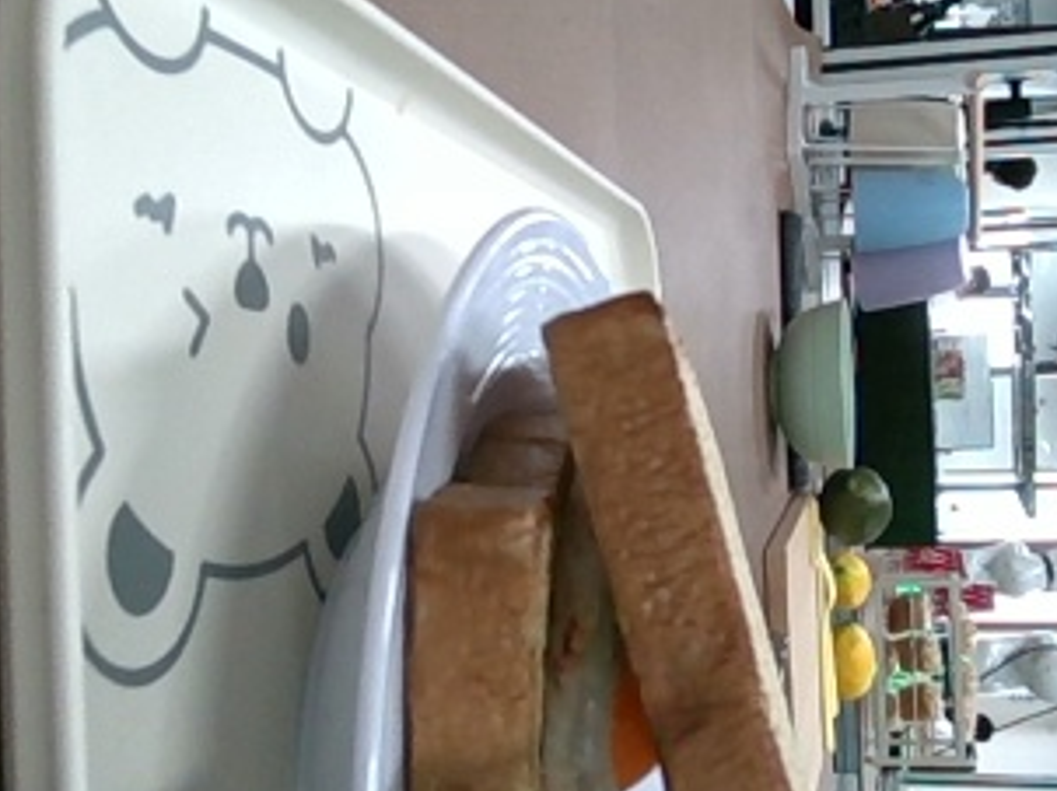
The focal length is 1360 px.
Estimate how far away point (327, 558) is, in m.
0.250
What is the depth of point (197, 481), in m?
0.207
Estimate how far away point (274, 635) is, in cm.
22.9
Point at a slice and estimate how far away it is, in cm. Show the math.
Position in the image: (698, 691)
Endpoints: (644, 706), (773, 673)
Size in the image = √((773 − 644)² + (706 − 673)²) = 133 px
True size ≈ 2.0 cm
Depth = focal length × true size / size in the image = 1360 × 2.0 / 133 = 20.5 cm
